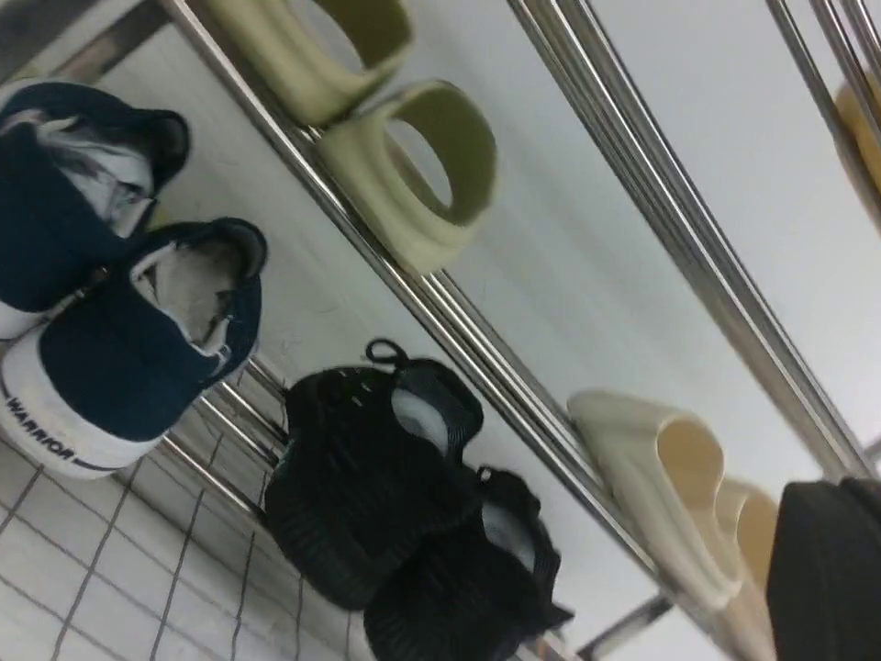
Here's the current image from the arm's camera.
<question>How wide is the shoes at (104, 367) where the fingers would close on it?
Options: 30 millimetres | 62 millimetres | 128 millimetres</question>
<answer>62 millimetres</answer>
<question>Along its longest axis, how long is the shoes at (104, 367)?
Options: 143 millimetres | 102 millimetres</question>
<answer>143 millimetres</answer>
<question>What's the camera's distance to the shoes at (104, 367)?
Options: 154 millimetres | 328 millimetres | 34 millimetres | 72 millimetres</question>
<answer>328 millimetres</answer>
